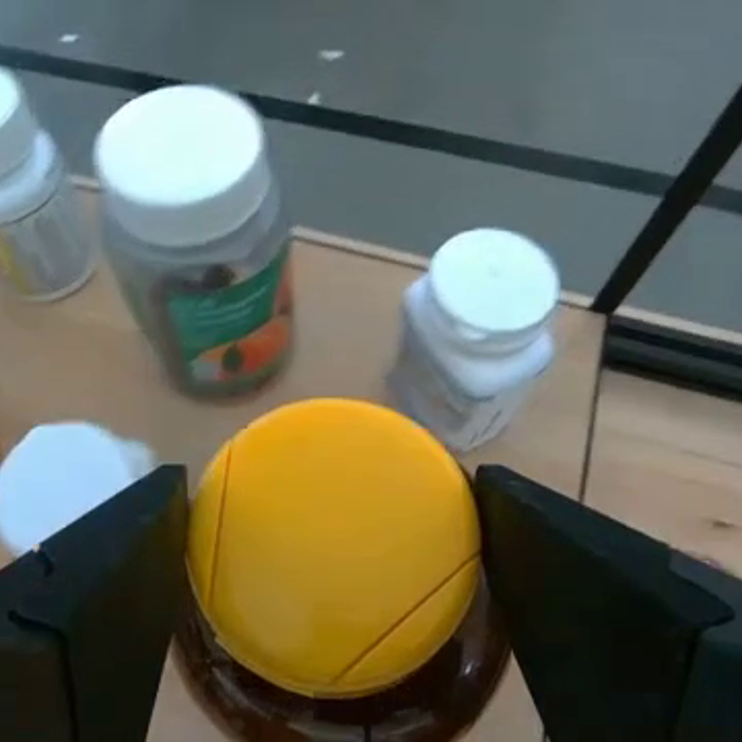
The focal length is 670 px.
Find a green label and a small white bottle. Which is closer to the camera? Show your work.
Green label: pixel (231, 320), depth ≈ 22.8 cm
Small white bottle: pixel (479, 306), depth ≈ 20.1 cm
Depths: 20.1 < 22.8
Closer: small white bottle
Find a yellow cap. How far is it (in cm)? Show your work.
Position in the image: (332, 522)
Edges: (333, 400), (333, 695)
Size in pixels = 695 − 400 = 295 px
Real size ≈ 4.1 cm
Distance from the camera = focal length × real size / size in pixels = 670 × 4.1 / 295 = 9.3 cm
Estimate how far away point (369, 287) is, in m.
0.307
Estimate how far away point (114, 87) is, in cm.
172.4
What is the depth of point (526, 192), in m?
1.465
